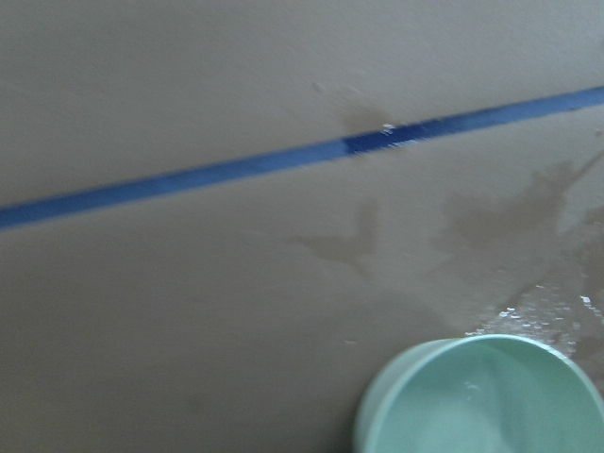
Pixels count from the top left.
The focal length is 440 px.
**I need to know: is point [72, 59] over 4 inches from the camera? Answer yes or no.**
yes

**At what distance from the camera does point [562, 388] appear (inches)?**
9.3

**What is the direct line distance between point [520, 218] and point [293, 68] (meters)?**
0.154

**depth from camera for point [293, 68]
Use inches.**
9.3

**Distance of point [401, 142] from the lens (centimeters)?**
24.3

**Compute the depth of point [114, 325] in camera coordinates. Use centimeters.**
21.6

